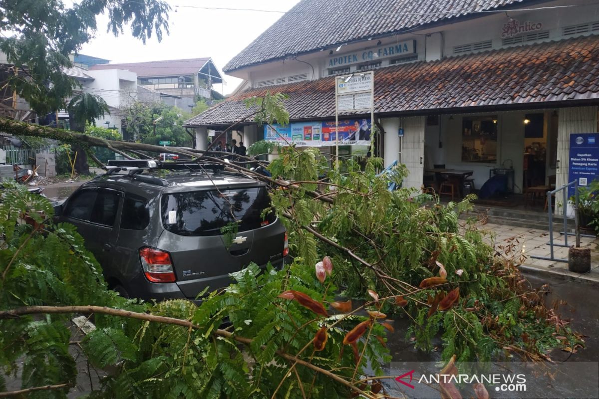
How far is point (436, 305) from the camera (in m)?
1.65
